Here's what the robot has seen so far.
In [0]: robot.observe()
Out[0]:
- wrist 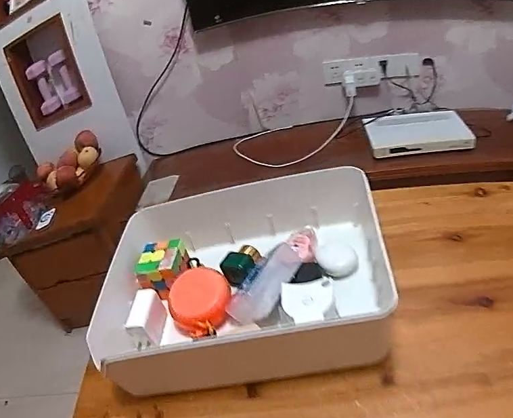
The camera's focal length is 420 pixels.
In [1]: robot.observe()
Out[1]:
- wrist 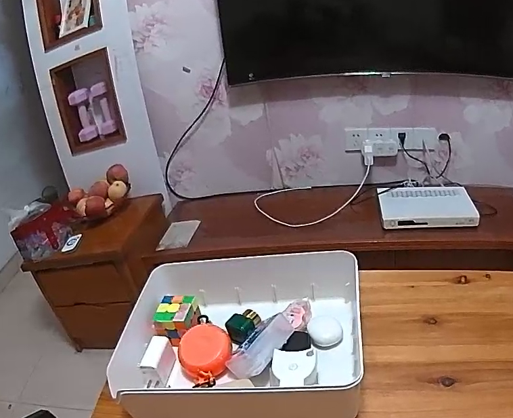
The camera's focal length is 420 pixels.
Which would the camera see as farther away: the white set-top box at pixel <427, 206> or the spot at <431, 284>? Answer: the white set-top box at pixel <427, 206>
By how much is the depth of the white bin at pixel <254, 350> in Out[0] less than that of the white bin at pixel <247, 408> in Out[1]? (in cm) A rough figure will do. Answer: 7 cm
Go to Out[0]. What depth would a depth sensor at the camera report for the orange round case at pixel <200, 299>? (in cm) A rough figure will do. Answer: about 45 cm
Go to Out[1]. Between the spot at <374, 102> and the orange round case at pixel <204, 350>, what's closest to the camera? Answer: the orange round case at pixel <204, 350>
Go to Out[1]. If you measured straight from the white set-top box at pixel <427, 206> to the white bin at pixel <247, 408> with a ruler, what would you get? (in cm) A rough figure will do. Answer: about 107 cm
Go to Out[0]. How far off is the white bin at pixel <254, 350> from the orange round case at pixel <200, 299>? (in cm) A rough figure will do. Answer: about 12 cm
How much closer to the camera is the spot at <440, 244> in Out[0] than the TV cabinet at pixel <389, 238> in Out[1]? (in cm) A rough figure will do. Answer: 76 cm
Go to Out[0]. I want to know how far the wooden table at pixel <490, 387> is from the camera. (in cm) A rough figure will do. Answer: about 31 cm
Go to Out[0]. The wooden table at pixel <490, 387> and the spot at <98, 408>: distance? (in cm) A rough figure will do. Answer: about 42 cm
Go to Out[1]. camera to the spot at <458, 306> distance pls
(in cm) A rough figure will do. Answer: about 55 cm
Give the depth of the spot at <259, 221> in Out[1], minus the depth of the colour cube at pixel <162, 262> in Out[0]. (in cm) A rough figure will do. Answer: 98 cm
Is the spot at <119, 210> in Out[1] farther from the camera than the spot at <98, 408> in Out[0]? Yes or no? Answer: yes
